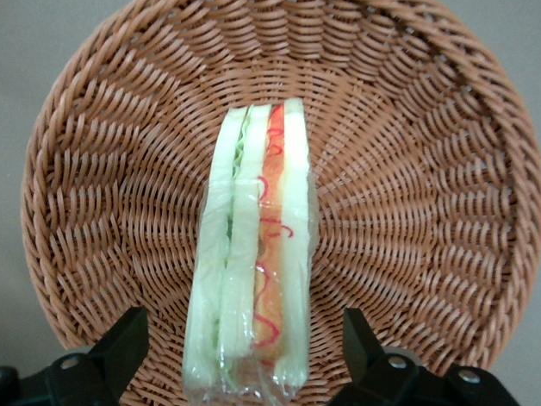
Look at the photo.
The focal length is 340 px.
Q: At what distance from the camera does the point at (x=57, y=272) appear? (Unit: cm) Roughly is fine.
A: 20 centimetres.
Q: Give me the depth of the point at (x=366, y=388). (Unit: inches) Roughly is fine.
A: 3 inches.
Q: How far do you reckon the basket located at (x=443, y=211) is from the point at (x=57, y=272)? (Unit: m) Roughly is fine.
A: 0.25 metres.
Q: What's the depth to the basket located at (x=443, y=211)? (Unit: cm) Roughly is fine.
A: 22 centimetres.
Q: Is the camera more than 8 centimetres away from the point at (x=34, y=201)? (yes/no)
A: Yes.
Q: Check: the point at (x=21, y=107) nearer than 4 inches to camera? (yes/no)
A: No.
